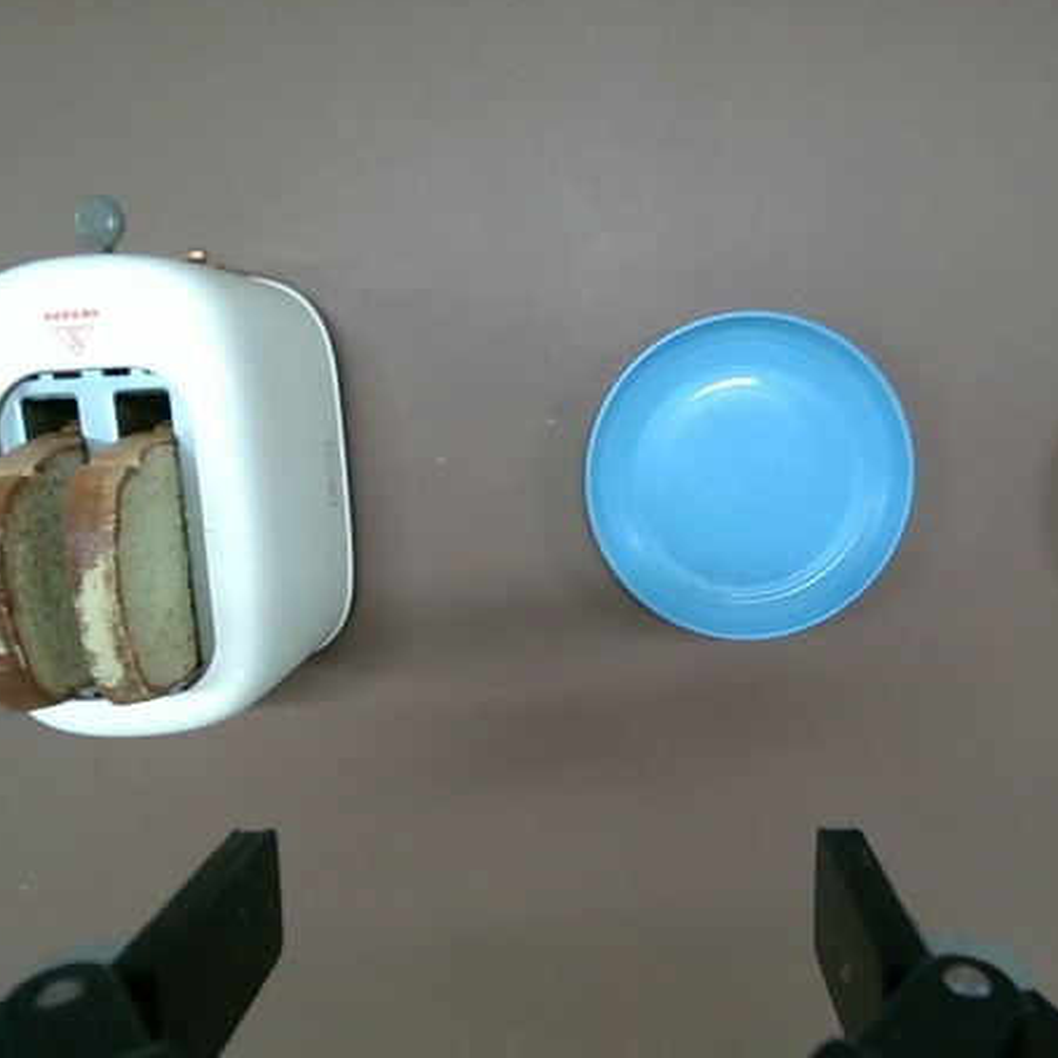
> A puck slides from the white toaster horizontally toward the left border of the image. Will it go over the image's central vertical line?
no
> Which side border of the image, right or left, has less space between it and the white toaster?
left
